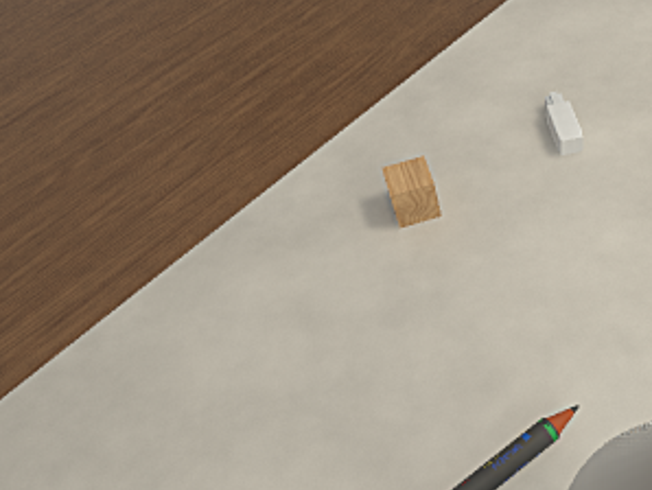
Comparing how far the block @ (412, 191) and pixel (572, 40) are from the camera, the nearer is the block @ (412, 191).
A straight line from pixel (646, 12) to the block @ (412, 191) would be 276 mm long.
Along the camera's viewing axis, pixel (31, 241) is 2013 mm out.
